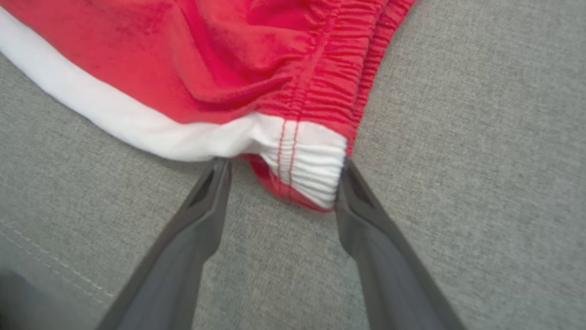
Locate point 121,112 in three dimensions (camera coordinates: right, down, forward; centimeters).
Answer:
(-7.5, -2.3, 12.7)

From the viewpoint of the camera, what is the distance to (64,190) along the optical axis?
123 millimetres

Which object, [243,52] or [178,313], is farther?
[243,52]

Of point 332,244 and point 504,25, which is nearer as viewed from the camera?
point 332,244

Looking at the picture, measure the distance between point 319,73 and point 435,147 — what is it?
51 mm

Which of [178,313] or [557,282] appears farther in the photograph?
[557,282]

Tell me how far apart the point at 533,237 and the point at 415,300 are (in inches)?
2.61

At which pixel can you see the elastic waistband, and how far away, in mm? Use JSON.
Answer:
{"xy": [310, 156], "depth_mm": 91}

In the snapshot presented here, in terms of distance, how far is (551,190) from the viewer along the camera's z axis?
0.108 meters

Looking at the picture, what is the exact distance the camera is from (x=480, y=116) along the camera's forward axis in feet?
0.385

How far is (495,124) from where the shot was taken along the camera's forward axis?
11.6 cm

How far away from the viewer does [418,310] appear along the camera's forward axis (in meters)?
0.063

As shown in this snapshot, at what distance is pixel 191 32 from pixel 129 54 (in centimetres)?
3.3

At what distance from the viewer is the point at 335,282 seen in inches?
4.18

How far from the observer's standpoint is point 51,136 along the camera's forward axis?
129 millimetres

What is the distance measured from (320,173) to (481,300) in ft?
0.209

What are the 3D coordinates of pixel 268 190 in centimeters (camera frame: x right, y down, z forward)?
(-0.9, 0.9, 11.3)

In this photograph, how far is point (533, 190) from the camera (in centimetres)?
10.9
